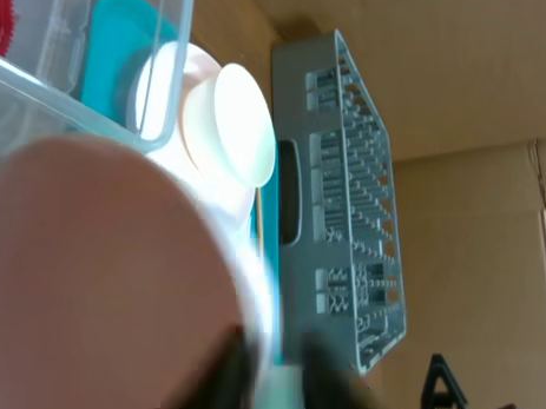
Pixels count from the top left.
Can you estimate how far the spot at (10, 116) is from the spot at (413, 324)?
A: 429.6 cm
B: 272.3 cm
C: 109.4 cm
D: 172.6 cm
C
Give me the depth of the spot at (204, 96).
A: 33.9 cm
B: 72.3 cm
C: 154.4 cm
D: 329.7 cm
A
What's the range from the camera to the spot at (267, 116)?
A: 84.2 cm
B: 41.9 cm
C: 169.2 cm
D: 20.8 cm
B
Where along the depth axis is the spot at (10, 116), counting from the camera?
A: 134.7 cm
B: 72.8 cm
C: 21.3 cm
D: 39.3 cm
C
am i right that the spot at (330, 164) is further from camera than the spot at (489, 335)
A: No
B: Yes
A
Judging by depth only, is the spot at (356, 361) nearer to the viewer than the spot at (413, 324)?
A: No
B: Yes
B
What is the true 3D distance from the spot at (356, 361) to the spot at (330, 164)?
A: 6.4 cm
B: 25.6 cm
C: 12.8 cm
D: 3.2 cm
B
